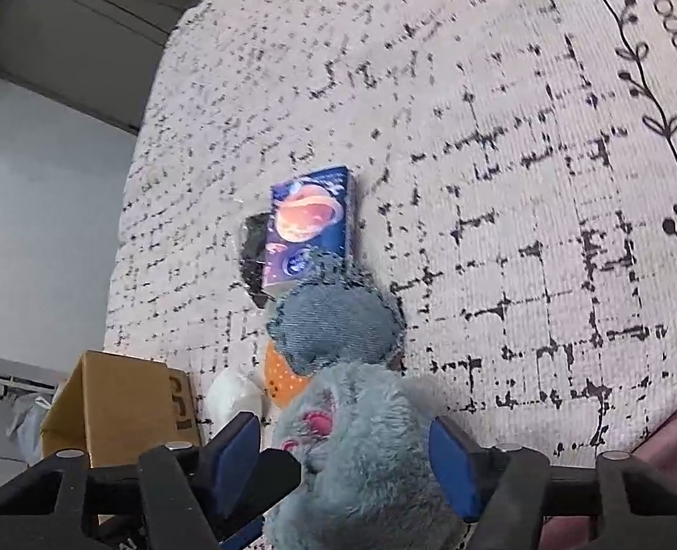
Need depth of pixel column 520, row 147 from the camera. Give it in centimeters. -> 21.6 centimeters
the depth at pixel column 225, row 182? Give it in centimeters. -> 42.3 centimeters
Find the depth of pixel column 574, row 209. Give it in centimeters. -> 19.2 centimeters
